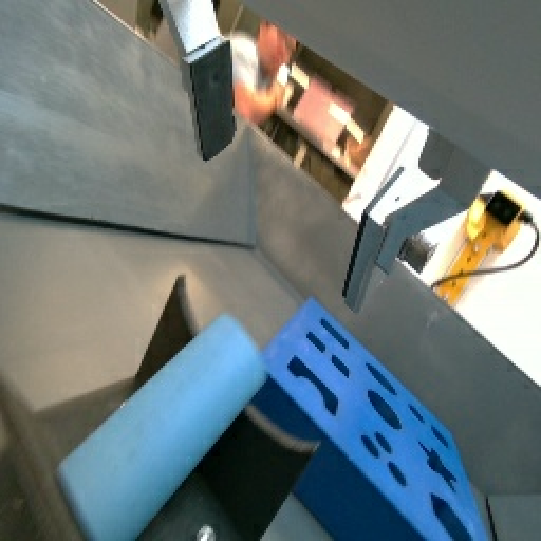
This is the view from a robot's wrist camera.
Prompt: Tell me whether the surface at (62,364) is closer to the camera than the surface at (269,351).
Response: yes

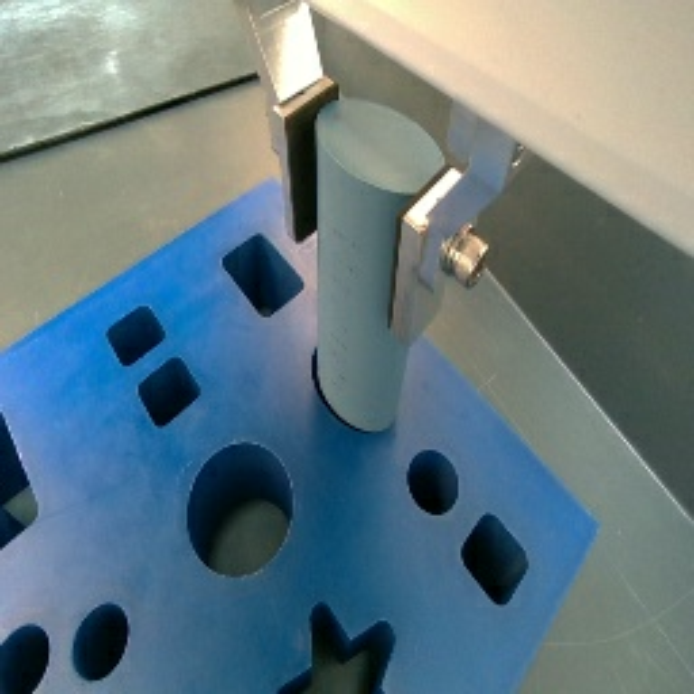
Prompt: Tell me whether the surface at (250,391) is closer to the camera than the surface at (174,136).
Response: yes

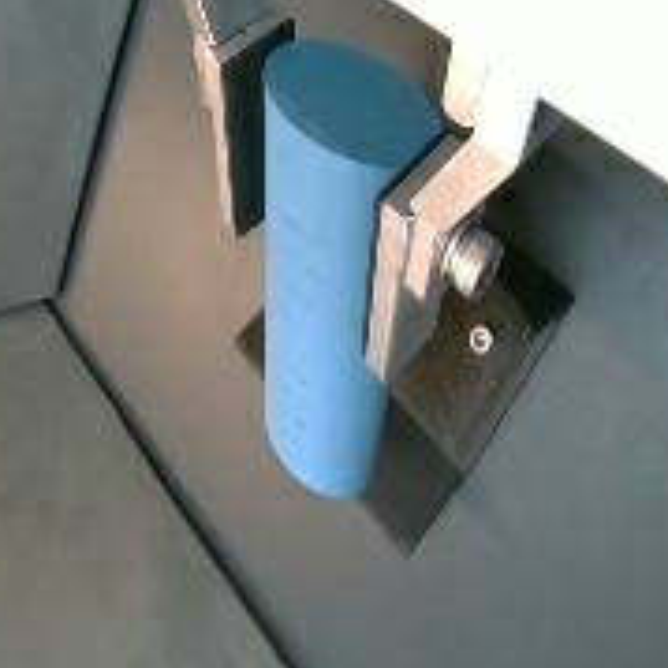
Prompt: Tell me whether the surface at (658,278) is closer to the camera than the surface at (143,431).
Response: yes

